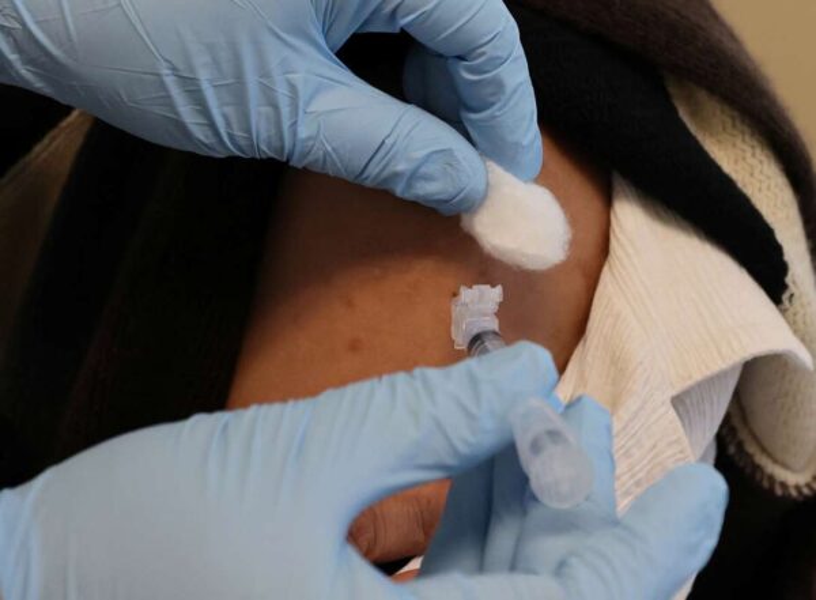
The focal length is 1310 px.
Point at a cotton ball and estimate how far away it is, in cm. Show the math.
Pixel: (518, 222)
Opposite edges: (487, 195), (563, 259)
Span in the image = sqrt((563 - 487)^2 + (259 - 195)^2) = 99 px
Physical span ≈ 3.2 cm
Distance = focal length * physical span / span in the image = 1310 * 3.2 / 99 = 42.3 cm
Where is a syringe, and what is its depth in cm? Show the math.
Pixel: (532, 417)
Opposite edges: (461, 286), (575, 504)
Span in the image = sqrt((575 - 461)^2 + (504 - 286)^2) = 246 px
Physical span ≈ 6.6 cm
Distance = focal length * physical span / span in the image = 1310 * 6.6 / 246 = 35.1 cm
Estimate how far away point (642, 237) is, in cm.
44.7
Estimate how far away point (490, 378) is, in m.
0.363
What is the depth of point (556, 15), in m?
0.440
